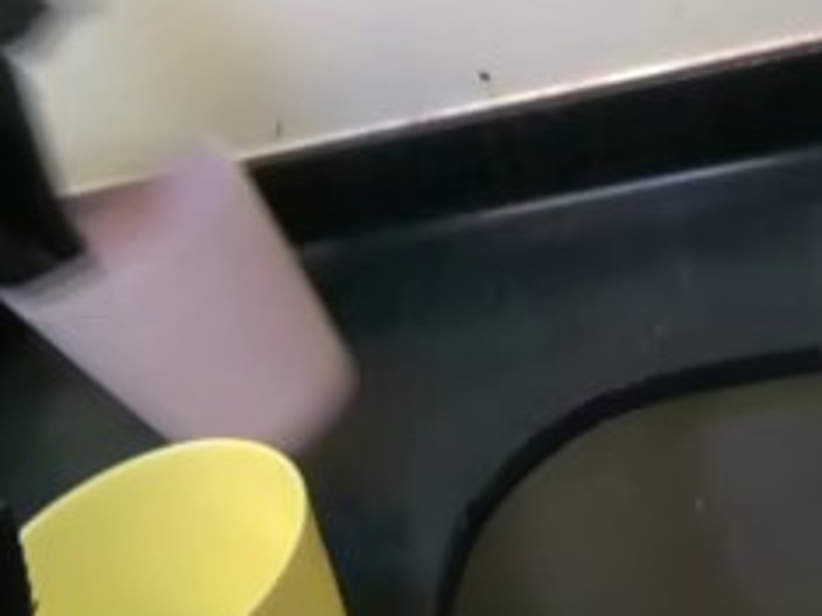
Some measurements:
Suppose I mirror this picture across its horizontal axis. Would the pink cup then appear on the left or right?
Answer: Left.
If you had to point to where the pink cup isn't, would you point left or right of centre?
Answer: Right.
